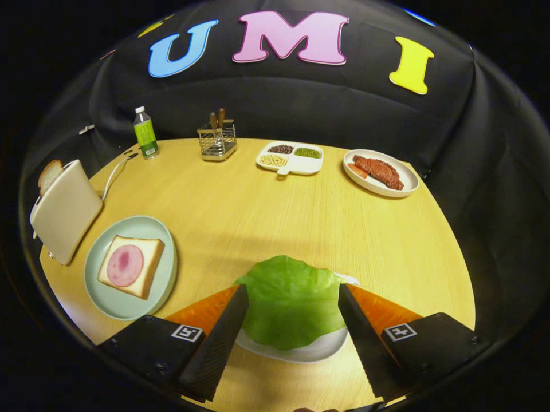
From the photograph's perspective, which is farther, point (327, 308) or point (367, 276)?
point (367, 276)

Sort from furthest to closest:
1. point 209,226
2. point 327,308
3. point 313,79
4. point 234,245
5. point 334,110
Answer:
1. point 334,110
2. point 313,79
3. point 209,226
4. point 234,245
5. point 327,308

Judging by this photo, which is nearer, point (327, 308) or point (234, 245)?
point (327, 308)

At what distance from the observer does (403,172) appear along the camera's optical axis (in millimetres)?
405

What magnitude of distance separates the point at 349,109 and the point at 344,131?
9.7 cm

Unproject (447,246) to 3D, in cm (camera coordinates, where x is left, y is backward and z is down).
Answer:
(-32.5, -23.6, 8.6)

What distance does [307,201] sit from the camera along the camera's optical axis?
0.351 meters

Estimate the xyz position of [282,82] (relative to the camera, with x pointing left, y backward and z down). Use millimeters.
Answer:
(-7, -474, -450)

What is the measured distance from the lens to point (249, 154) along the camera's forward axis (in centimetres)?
52.7

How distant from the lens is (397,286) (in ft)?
0.650

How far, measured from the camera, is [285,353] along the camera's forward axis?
142mm

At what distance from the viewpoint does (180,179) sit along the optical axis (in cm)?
43.4

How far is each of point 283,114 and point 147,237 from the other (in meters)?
0.558

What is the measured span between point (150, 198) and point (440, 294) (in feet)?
1.999

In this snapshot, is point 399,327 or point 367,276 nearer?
point 399,327

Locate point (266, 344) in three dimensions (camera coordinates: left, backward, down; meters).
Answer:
(0.015, -0.142, 0.162)

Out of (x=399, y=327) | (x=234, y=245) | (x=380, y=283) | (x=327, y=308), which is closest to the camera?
(x=399, y=327)

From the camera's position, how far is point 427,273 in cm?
20.4

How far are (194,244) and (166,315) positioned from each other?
0.455ft

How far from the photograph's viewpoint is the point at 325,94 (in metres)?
0.478

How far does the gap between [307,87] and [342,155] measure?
0.930 feet

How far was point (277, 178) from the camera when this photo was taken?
417mm
